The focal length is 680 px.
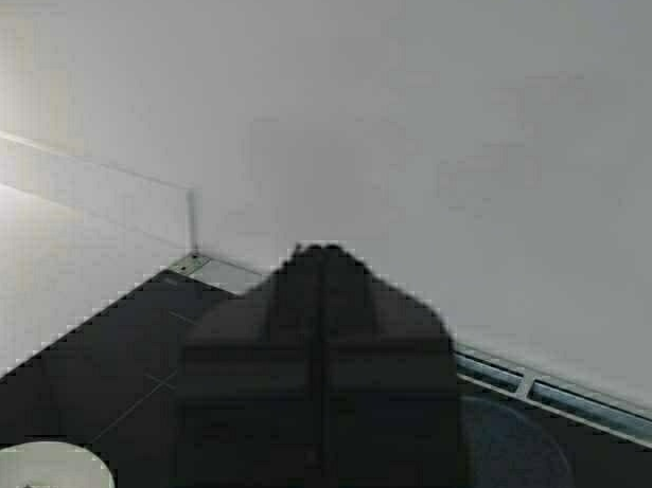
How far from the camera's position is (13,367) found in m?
0.824

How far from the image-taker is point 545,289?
777mm

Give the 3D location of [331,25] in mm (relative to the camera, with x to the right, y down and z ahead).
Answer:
(6, -250, 771)

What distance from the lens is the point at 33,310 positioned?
36.78 inches

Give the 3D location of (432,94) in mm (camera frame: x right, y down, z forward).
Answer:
(117, -165, 743)

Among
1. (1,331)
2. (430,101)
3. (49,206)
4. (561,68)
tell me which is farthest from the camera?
(49,206)

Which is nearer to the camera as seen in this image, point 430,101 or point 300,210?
point 430,101

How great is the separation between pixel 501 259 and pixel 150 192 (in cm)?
56.5

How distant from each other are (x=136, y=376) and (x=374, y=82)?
443 mm

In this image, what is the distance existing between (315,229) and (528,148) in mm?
320

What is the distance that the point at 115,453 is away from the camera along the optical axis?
708mm

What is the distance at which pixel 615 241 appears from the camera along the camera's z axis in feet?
2.325

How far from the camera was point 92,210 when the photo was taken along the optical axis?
3.860 feet

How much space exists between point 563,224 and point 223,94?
18.36 inches

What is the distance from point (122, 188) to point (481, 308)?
0.609 m

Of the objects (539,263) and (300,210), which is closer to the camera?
(539,263)

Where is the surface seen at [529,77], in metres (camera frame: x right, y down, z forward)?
(0.206, -0.169, 0.677)

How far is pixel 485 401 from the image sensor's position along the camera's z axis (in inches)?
30.91

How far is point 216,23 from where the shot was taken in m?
0.860

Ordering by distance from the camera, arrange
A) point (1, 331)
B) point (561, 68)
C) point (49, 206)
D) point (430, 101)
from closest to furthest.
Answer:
1. point (561, 68)
2. point (430, 101)
3. point (1, 331)
4. point (49, 206)

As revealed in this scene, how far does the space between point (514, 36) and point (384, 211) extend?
0.892 feet

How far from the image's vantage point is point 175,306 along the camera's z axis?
94.2 cm

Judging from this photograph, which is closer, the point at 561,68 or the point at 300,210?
the point at 561,68
